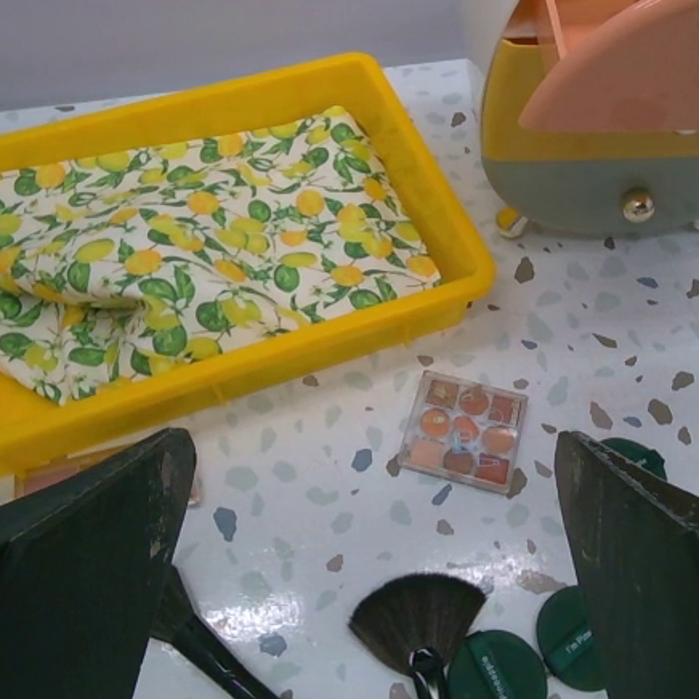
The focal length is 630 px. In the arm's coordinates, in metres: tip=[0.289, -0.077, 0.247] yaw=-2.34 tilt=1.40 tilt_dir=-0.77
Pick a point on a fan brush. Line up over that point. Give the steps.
Fan brush: pixel (419, 618)
Spot straight below the gripper: (390, 606)
Offset right in the picture ≈ 0.016 m
Offset up in the picture ≈ -0.007 m
Picture right, in the arm's axes = (cos(yaw), sin(yaw)) = (cos(-2.34), sin(-2.34)) = (-0.696, -0.718)
Picture up, in the arm's axes = (-sin(yaw), cos(yaw)) = (0.718, -0.696)
Move = offset right × picture right + offset up × picture up = 0.016 × (-0.696, -0.718) + (-0.007) × (0.718, -0.696) = (-0.016, -0.007) m
Target = tip + move = (0.289, -0.077) + (-0.016, -0.007) = (0.273, -0.084) m
Distance to move = √((-0.016)² + (-0.007)²) = 0.017 m
Lined up to begin with (within 0.02 m)? 0.017 < 0.02, so yes
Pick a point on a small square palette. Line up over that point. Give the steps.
Small square palette: pixel (465, 430)
Spot straight below the gripper: (390, 606)
Offset right in the picture ≈ 0.047 m
Offset up in the picture ≈ 0.102 m
Picture right, in the arm's axes = (cos(yaw), sin(yaw)) = (cos(-2.34), sin(-2.34)) = (-0.696, -0.718)
Picture up, in the arm's axes = (-sin(yaw), cos(yaw)) = (0.718, -0.696)
Move = offset right × picture right + offset up × picture up = 0.047 × (-0.696, -0.718) + 0.102 × (0.718, -0.696) = (0.041, -0.105) m
Target = tip + move = (0.289, -0.077) + (0.041, -0.105) = (0.330, -0.182) m
Distance to move = √(0.041² + (-0.105)²) = 0.113 m
Lined up to begin with (within 0.02 m)? 0.113 ≥ 0.02, so no
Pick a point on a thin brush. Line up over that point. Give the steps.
Thin brush: pixel (214, 666)
Spot straight below the gripper: (390, 606)
Offset right in the picture ≈ -0.091 m
Offset up in the picture ≈ -0.030 m
Picture right, in the arm's axes = (cos(yaw), sin(yaw)) = (cos(-2.34), sin(-2.34)) = (-0.696, -0.718)
Picture up, in the arm's axes = (-sin(yaw), cos(yaw)) = (0.718, -0.696)
Move = offset right × picture right + offset up × picture up = -0.091 × (-0.696, -0.718) + (-0.030) × (0.718, -0.696) = (0.042, 0.086) m
Target = tip + move = (0.289, -0.077) + (0.042, 0.086) = (0.331, 0.009) m
Distance to move = √(0.042² + 0.086²) = 0.096 m
Lined up to begin with (within 0.02 m)? 0.096 ≥ 0.02, so no
